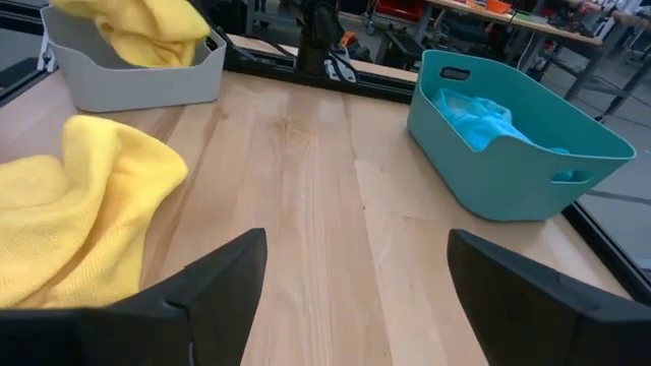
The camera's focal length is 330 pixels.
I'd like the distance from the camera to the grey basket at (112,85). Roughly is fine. About 38 cm
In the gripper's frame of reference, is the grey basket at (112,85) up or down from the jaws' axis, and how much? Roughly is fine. 3 cm up
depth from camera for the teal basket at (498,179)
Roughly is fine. About 36 cm
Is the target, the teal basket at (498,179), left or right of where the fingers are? Right
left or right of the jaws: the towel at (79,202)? Left
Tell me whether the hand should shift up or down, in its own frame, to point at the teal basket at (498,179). Down
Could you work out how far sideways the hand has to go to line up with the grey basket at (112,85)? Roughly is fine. 26 cm to the left
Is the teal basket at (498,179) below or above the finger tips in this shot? Above
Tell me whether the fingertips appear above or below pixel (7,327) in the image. Above
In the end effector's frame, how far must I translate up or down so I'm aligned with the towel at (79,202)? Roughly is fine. 4 cm down
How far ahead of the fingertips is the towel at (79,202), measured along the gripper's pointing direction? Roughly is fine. About 12 cm
